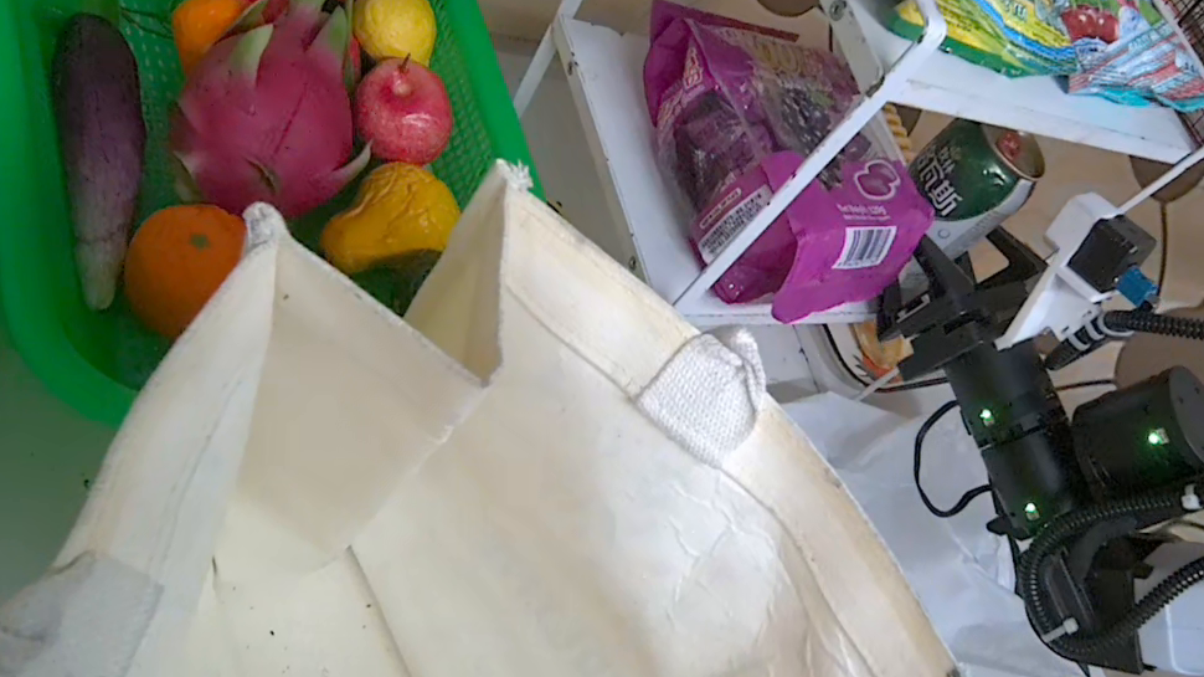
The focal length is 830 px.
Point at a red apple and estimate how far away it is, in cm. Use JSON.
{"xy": [401, 93], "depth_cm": 51.7}
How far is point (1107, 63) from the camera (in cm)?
40.9
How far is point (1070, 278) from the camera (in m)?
0.46
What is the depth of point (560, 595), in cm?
38.5
